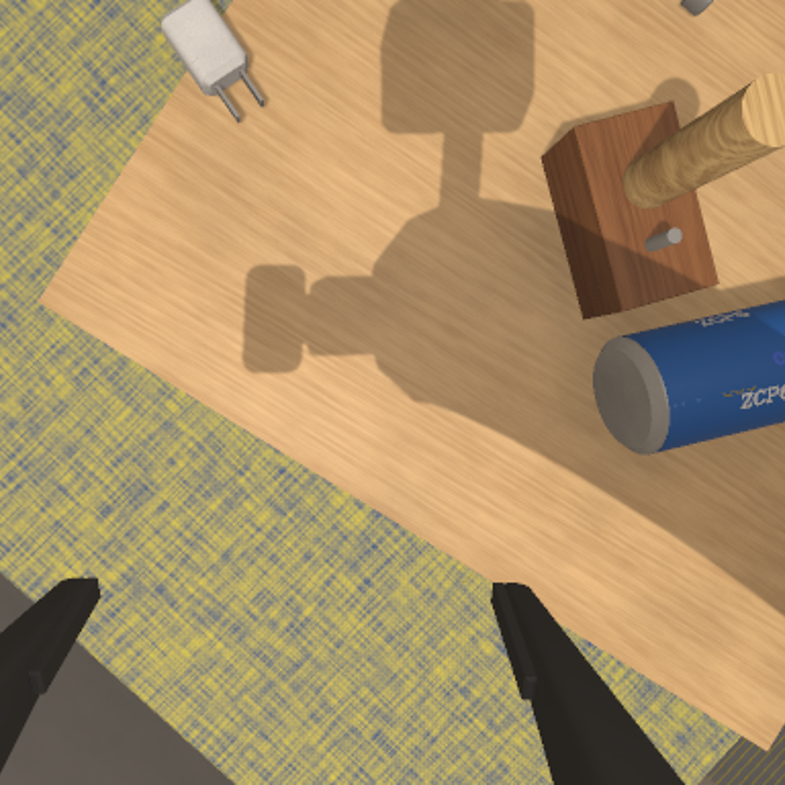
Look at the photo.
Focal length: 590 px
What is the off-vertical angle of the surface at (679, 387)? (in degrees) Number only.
84

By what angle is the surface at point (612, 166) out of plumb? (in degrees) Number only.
89

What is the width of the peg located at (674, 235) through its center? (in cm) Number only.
0.6

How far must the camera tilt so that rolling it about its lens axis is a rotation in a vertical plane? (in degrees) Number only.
81

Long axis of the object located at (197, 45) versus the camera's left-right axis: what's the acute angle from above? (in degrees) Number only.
55

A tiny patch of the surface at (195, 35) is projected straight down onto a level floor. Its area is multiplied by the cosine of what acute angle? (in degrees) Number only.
0

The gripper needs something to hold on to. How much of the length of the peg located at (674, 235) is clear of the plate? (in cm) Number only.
1.6

